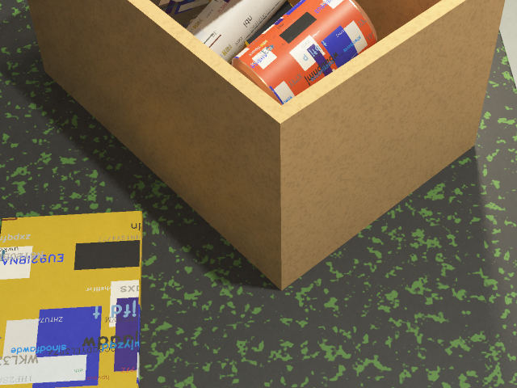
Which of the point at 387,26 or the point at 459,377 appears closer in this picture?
the point at 459,377

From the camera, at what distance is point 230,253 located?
0.958 metres

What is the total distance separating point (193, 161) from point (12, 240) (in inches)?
7.40

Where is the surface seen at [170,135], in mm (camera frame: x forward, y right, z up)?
(937, -80, 53)

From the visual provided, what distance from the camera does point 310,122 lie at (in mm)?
788

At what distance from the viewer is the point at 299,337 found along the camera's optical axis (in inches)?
35.41

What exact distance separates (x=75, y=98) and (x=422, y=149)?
371 millimetres

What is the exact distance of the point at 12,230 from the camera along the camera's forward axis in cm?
96.8

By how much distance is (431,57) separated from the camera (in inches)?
33.88

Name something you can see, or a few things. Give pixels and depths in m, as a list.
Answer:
- can [305, 47]: 0.857 m

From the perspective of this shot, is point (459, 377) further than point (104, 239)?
No

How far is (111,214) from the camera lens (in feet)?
3.207

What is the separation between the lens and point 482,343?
0.892 m

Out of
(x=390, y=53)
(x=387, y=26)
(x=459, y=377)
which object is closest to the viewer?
(x=390, y=53)

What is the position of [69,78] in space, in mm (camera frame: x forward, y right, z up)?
(1065, -194, 118)

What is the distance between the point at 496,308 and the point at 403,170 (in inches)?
5.91

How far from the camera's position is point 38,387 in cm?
86.4

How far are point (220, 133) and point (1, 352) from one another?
0.877 ft
